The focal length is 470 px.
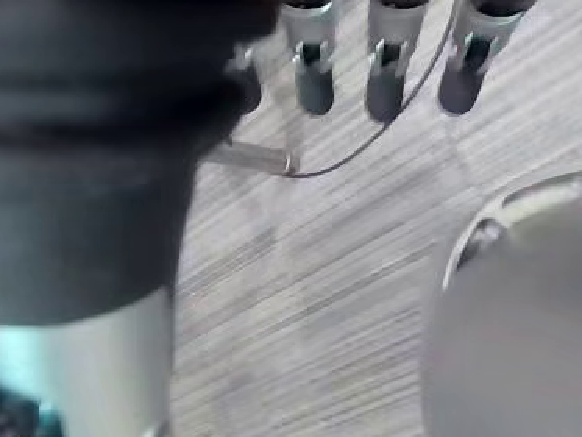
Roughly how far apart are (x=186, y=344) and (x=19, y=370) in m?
0.86

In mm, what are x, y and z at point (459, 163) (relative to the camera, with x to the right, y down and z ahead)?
(237, -78, 644)

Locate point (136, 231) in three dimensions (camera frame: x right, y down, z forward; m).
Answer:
(-0.020, 0.002, 0.062)

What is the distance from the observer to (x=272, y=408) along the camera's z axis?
79.5cm

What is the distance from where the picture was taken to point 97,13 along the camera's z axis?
4.4 cm

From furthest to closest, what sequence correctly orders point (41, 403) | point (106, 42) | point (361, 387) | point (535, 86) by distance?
point (361, 387), point (535, 86), point (41, 403), point (106, 42)

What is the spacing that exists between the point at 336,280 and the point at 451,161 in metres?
0.25

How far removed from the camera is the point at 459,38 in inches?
4.91

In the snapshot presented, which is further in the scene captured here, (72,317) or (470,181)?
(470,181)

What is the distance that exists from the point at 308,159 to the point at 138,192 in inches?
28.01

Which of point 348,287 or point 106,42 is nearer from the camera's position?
point 106,42

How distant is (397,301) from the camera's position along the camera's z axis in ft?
2.27

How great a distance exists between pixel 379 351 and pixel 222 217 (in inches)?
13.91

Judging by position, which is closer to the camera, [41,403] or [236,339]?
[41,403]

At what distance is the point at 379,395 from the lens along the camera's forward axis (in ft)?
2.31

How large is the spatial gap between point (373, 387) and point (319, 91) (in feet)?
2.09

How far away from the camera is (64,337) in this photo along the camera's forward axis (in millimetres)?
67

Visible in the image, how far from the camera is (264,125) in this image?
0.81m

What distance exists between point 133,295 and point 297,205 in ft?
2.31

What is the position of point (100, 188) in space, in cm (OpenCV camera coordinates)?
(-2.2, -0.4, 5.5)

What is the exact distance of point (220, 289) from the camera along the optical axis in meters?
0.85

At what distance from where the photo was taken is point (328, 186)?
74.3 cm

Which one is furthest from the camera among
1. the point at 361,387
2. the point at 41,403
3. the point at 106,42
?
the point at 361,387
